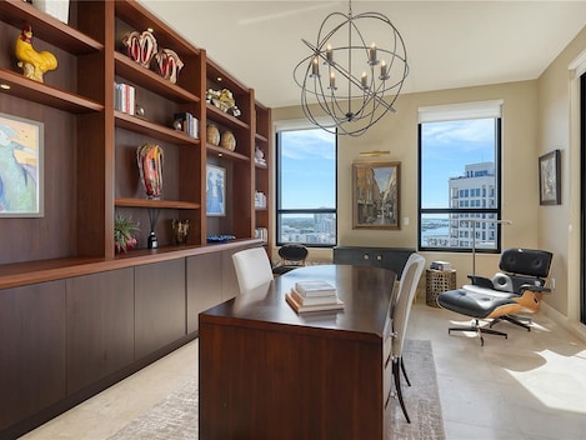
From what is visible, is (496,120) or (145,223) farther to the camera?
(496,120)

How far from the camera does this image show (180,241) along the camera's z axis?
3715 mm

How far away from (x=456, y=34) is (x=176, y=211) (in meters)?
3.45

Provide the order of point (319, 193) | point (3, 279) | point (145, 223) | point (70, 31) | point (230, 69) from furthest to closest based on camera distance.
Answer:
point (319, 193) → point (230, 69) → point (145, 223) → point (70, 31) → point (3, 279)

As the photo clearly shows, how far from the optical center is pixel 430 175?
486cm

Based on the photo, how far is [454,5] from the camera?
8.94ft

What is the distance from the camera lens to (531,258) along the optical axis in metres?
3.58

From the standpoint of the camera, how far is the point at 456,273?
4.52 meters

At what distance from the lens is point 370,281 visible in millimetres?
2247

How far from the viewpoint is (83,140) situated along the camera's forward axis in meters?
2.65

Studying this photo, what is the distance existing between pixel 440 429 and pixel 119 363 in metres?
2.17

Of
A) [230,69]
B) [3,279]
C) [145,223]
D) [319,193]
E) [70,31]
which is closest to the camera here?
[3,279]

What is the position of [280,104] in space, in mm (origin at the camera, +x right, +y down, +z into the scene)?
(-194, -1900, 5441)

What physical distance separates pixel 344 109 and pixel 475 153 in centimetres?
205

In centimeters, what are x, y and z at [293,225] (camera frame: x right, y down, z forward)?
(1, 10, 571)

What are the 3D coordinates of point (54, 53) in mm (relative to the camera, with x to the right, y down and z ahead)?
(-1758, -1233, 2523)

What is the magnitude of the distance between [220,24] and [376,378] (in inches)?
128

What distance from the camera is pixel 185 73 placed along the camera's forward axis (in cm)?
368

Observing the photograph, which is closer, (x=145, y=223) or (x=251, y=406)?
(x=251, y=406)

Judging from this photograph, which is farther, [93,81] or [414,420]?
[93,81]

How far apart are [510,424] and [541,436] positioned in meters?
0.15

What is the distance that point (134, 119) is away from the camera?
9.29 ft

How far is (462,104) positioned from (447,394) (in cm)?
384
